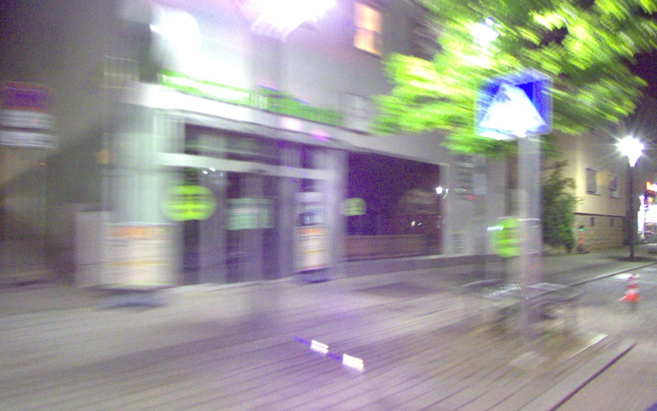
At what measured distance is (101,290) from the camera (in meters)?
6.45

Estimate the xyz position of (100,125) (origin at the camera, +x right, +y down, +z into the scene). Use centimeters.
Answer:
(-419, -142, 756)

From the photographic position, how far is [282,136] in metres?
7.52

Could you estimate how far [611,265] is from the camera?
548 inches

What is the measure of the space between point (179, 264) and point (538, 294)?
951 cm

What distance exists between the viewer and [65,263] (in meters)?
8.05

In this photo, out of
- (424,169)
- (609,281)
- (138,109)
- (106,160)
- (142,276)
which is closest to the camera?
(142,276)

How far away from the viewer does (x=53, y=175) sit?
10829 mm

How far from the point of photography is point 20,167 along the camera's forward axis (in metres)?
14.8

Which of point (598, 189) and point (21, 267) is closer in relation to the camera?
point (21, 267)

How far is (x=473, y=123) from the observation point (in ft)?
19.2

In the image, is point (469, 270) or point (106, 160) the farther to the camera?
point (469, 270)

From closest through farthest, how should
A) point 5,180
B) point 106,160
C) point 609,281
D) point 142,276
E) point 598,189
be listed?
point 142,276 → point 106,160 → point 609,281 → point 5,180 → point 598,189

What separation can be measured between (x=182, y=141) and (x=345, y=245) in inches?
175

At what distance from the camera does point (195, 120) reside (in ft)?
23.7

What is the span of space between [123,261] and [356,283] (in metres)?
4.52

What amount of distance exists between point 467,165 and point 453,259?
2913 millimetres

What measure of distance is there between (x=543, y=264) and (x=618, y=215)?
591 inches

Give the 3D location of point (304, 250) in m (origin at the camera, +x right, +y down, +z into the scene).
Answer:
(-0.51, 0.93, 8.93)

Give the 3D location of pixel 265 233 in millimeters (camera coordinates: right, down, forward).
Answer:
(-754, 326, 4971)

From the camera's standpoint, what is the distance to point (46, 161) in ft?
37.5

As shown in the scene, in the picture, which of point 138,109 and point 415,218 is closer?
point 138,109

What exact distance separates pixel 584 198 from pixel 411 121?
18117 mm
